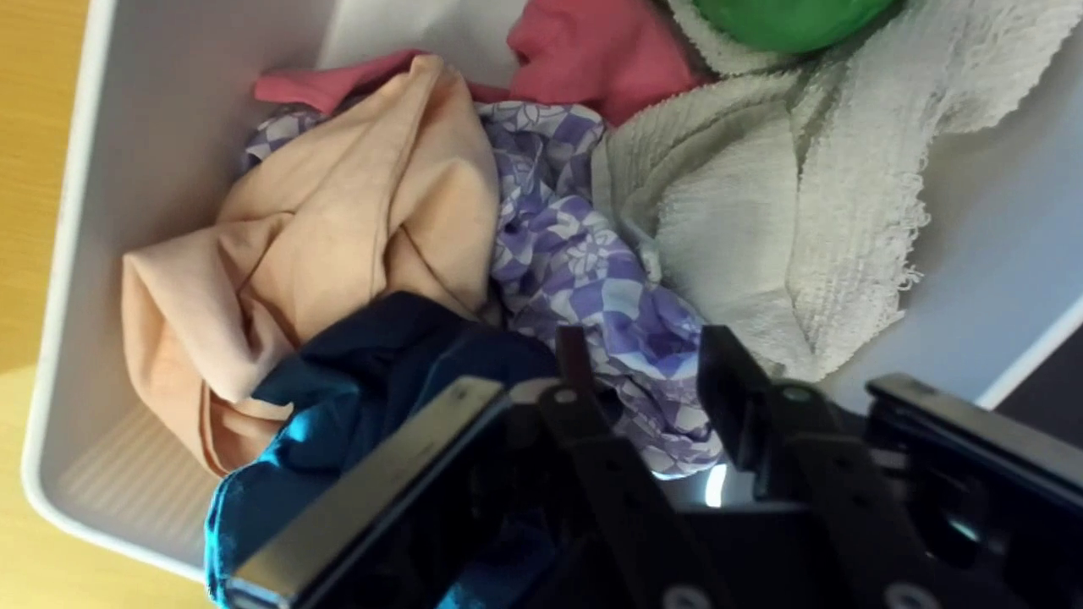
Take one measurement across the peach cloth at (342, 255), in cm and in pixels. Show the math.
Actual size ~ 17.0 cm
Edges: (135, 392), (492, 156)
Apparent size = sqrt((492 - 135)**2 + (392 - 156)**2) = 428 px
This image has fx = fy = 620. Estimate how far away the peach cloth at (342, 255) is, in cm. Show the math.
Distance = focal length * actual size / apparent size = 620 * 17.0 / 428 = 24.6 cm
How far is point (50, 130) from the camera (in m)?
0.344
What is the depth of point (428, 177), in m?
0.247
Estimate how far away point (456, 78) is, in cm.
26.7
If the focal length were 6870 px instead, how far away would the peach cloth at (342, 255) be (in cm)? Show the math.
Distance = focal length * actual size / apparent size = 6870 * 17.0 / 428 = 272.9 cm
